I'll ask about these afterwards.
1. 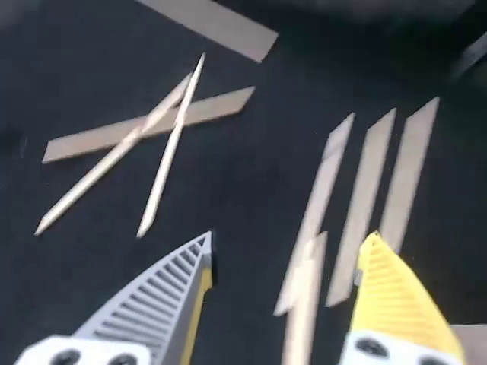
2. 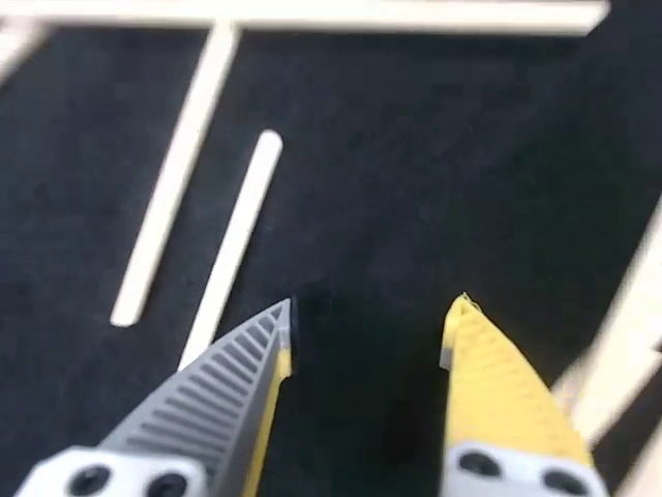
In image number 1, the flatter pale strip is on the right.
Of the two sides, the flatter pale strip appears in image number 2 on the left.
